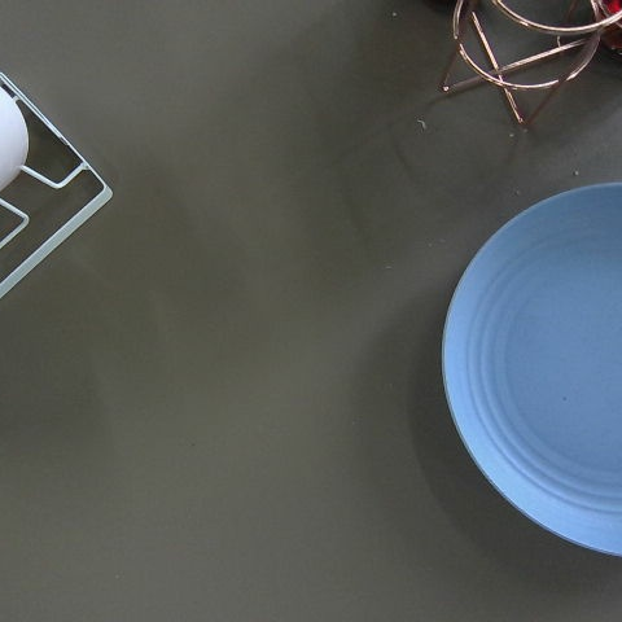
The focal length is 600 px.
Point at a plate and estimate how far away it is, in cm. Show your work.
Position in the image: (552, 346)
Opposite edges: (553, 197), (553, 530)
Span in pixels = 530 - 197 = 333 px
True span ≈ 20.3 cm
Distance = focal length * true span / span in pixels = 600 * 20.3 / 333 = 36.6 cm
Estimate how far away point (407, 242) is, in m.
0.411
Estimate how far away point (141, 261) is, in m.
0.429
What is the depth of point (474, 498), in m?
0.385
